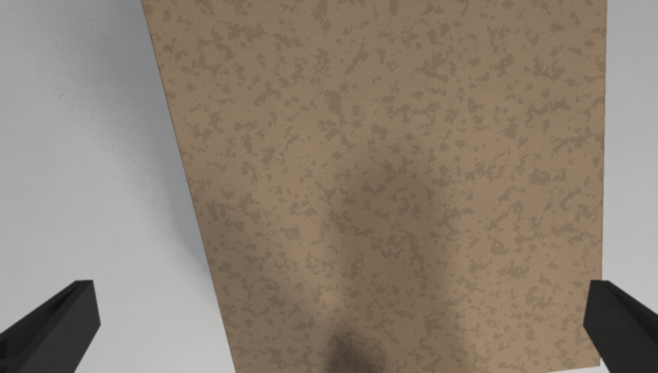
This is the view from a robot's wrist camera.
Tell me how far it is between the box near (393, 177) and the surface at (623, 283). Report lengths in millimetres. 132mm
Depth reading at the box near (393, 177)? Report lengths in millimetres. 196mm
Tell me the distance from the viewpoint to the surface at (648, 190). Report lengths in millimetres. 246mm
